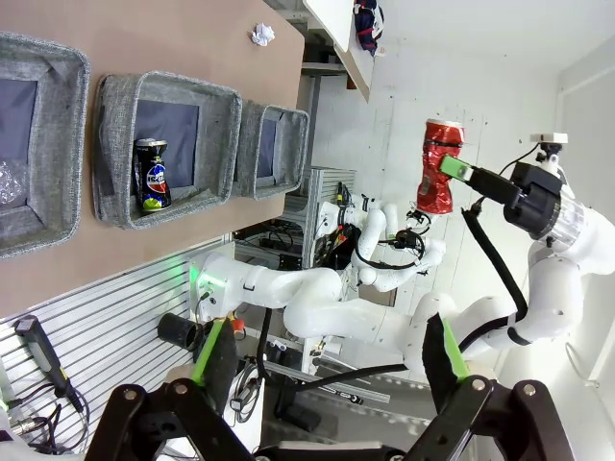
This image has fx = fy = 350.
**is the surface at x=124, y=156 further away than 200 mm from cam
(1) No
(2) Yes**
2

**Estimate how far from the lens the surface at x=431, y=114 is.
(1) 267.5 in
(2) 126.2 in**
2

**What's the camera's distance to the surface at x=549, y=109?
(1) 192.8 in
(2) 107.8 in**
2

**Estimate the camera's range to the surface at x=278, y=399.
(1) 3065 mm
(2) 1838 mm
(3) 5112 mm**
1

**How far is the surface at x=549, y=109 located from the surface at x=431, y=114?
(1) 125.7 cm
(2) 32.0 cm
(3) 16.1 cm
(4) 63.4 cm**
1

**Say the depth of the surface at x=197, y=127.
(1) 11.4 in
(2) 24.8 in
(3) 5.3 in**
2

